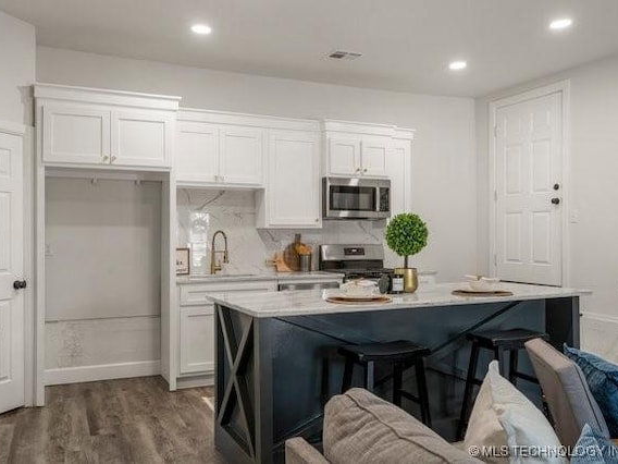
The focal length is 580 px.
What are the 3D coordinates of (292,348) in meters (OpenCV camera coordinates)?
(-0.09, 0.63, 3.14)

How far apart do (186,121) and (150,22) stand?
0.94 metres

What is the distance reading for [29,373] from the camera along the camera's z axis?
4412mm

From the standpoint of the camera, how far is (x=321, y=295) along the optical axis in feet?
11.3

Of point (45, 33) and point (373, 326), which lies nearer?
point (373, 326)

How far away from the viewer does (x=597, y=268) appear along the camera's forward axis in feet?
17.3

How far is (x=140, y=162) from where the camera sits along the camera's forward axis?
187 inches

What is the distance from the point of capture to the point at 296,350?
10.4 ft

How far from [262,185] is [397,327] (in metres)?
2.40

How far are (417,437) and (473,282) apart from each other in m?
2.42

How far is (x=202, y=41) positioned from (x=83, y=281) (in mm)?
2330

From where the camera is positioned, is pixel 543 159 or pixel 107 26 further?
pixel 543 159

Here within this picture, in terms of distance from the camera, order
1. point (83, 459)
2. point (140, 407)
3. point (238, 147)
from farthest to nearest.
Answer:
point (238, 147), point (140, 407), point (83, 459)

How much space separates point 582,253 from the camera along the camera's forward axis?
542 centimetres

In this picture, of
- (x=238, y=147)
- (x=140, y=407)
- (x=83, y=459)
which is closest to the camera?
(x=83, y=459)

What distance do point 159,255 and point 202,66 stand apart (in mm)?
1822

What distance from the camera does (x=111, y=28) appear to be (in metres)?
4.48

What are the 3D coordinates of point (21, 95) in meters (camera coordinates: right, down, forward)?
(-2.18, -1.04, 4.41)

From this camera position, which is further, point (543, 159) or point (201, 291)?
point (543, 159)

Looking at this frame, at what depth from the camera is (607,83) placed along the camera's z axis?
5.18 meters

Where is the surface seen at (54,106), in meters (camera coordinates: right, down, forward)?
(-1.96, -0.97, 4.48)

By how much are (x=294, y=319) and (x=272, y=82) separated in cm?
337

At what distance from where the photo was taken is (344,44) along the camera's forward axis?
16.0 ft
